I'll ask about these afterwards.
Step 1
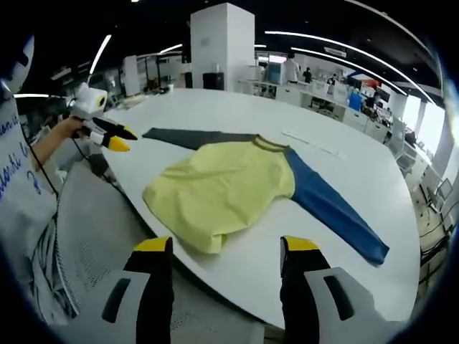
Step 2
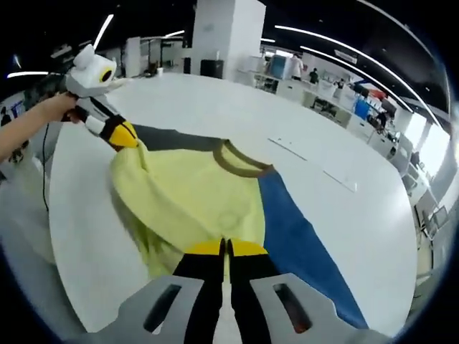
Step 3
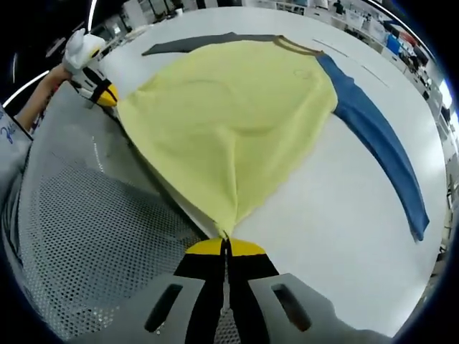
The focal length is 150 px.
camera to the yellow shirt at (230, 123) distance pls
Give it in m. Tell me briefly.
Close to 0.18 meters.
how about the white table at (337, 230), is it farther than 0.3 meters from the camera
No
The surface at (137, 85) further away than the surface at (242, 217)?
Yes
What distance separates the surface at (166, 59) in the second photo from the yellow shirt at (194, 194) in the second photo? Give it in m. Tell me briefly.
Best guess: 6.82 meters.
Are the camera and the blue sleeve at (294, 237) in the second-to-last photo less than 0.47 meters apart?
Yes
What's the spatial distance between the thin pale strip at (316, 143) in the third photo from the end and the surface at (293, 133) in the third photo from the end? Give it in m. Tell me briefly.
approx 0.11 meters
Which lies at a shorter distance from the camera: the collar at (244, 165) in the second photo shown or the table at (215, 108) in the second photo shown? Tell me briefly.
Looks like the collar.
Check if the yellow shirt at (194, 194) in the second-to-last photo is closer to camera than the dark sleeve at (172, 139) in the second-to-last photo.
Yes
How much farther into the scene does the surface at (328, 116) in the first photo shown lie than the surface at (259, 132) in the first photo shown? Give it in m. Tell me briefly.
That's about 2.70 meters.
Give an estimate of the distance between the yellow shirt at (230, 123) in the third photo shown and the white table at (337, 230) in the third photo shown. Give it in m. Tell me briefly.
Just about 0.17 meters.
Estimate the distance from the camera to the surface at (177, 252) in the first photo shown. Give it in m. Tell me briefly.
Close to 0.23 meters.
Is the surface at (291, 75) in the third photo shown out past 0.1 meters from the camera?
Yes
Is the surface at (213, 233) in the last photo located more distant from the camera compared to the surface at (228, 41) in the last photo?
No
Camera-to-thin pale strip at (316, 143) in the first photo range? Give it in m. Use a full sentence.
The camera is 0.53 meters from the thin pale strip at (316, 143) in the first photo.
